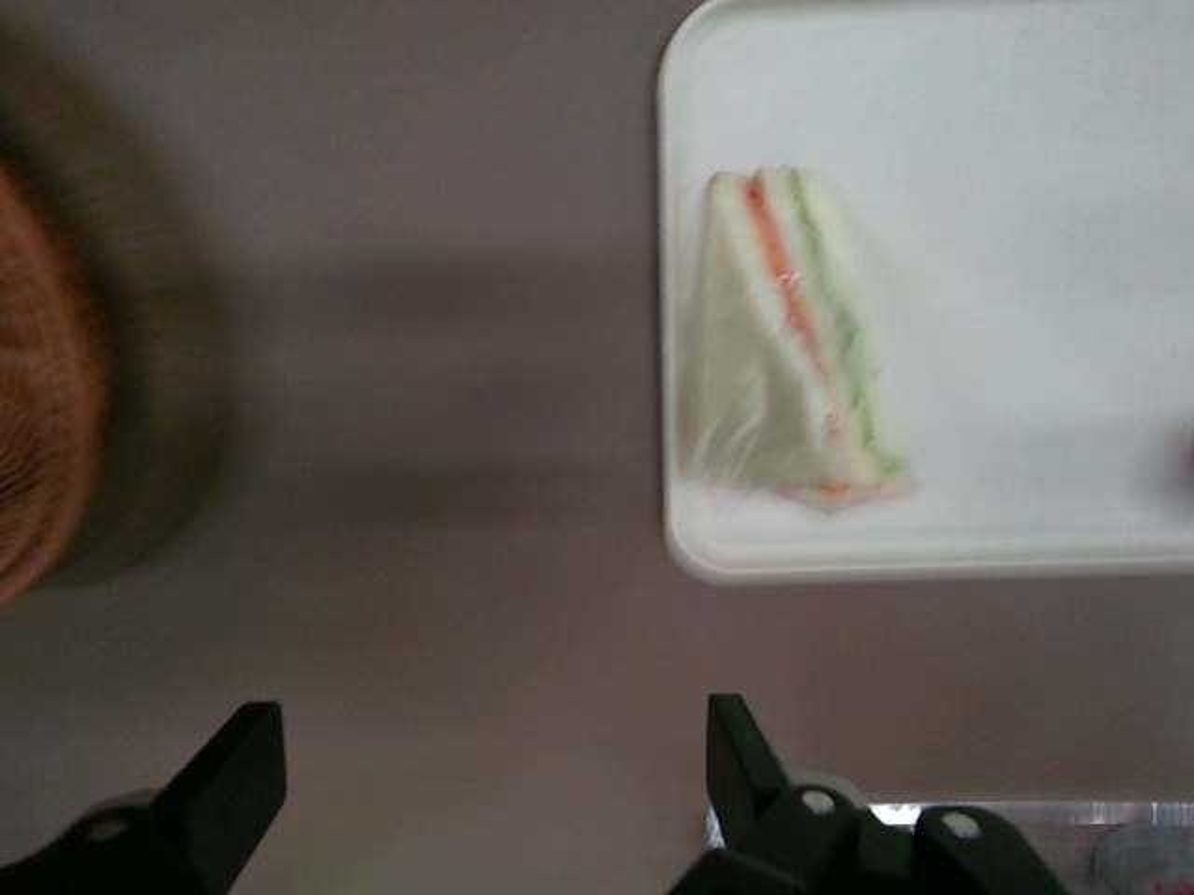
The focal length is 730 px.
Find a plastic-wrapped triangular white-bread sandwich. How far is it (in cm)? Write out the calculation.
Location: (793, 427)
Opposite edges: (727, 174), (812, 504)
Size in the image = √((812 - 727)² + (504 - 174)²) = 341 px
Actual size ≈ 16.8 cm
Depth = focal length · actual size / size in the image = 730 · 16.8 / 341 = 36.0 cm
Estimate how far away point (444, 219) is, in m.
0.334
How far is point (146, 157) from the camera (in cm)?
32.7
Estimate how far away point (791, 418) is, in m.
0.356
